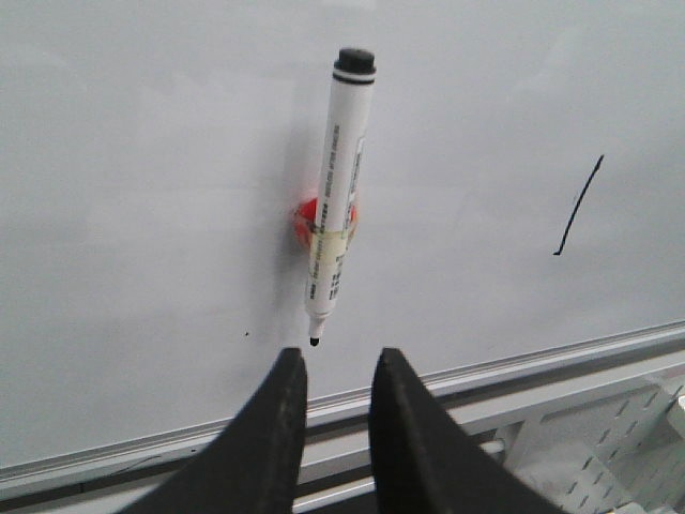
Q: How far should the jaws open to grab the marker? Report lengths in millimeters.
A: ~15mm.
